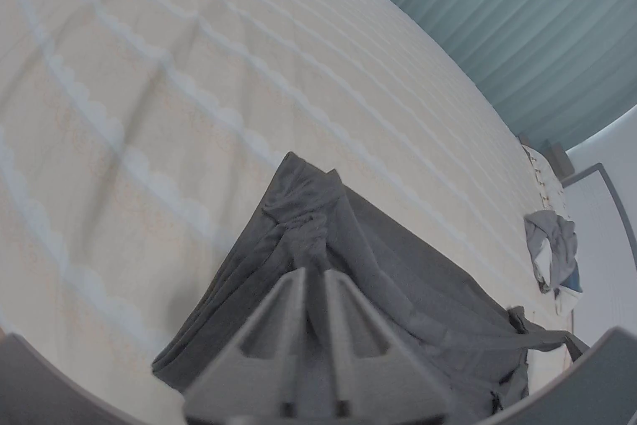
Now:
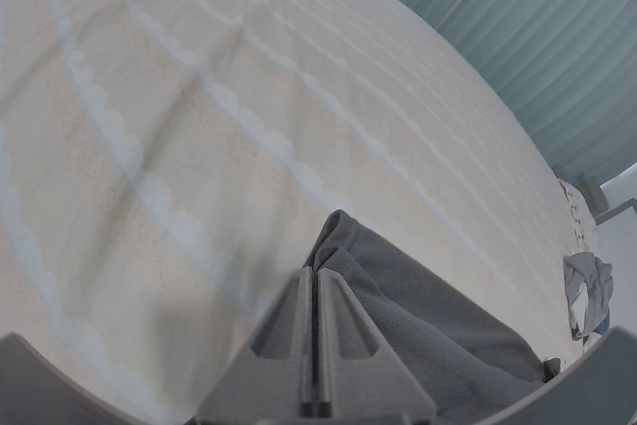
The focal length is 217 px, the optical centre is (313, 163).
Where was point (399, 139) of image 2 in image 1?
[341, 107]
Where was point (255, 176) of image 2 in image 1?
[213, 142]
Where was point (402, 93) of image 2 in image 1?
[348, 67]
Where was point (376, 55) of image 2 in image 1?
[325, 34]
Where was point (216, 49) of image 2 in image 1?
[176, 41]
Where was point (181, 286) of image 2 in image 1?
[160, 227]
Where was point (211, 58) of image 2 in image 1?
[172, 50]
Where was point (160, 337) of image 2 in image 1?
[145, 269]
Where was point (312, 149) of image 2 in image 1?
[260, 118]
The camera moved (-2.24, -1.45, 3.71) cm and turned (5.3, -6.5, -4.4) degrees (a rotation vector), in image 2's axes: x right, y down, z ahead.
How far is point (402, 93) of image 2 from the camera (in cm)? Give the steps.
In image 1: (348, 67)
Lens distortion: too large to triangulate
Depth ≈ 27.4 cm
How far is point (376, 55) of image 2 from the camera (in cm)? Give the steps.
In image 1: (325, 34)
Lens distortion: too large to triangulate
Depth ≈ 30.7 cm
